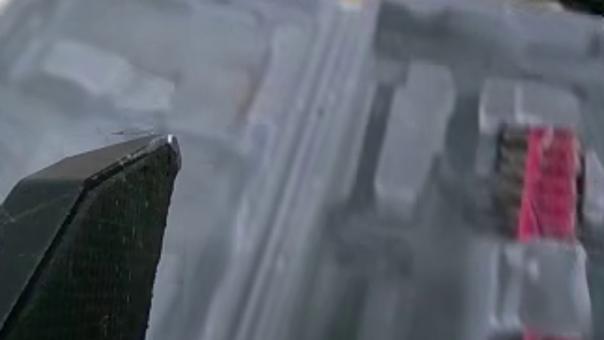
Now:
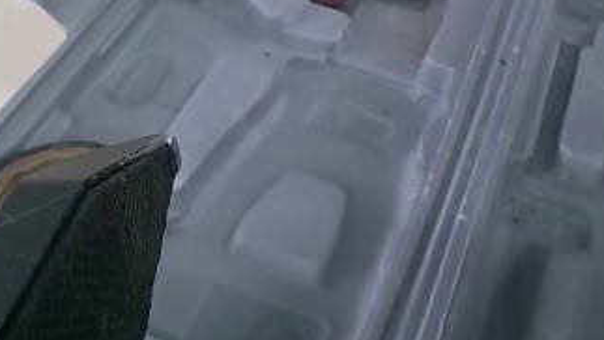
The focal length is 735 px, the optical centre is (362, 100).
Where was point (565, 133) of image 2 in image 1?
[380, 171]
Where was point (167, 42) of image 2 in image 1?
out of view
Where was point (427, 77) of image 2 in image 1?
[252, 133]
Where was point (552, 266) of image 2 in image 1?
[372, 297]
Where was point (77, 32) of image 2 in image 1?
out of view
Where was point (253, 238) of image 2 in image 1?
hidden
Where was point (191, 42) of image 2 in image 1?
[20, 126]
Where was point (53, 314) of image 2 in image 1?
on the gripper
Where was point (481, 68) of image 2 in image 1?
[300, 119]
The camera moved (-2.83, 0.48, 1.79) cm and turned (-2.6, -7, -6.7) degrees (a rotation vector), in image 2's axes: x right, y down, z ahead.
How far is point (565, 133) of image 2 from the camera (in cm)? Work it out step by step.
In image 1: (380, 171)
Lens distortion: small
With the camera's turn undone = (380, 171) rotated by (2.6, 7, 6.7) degrees = (464, 145)
Disparity in x = 464 - 565 = -101 px
Pixels from centre = 464 - 362 = 102 px
Depth = (focal length * move right - pixels from centre * move ahead) / disparity = (735 * (-2.83) - 102 * 1.79) / (-101) = (-2080.05 - 182.58) / (-101) = -2262.63 / (-101) = 22.4 cm
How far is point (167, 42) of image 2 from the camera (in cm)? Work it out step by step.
In image 1: out of view, so can't triangulate
Estimated depth: about 24.0 cm
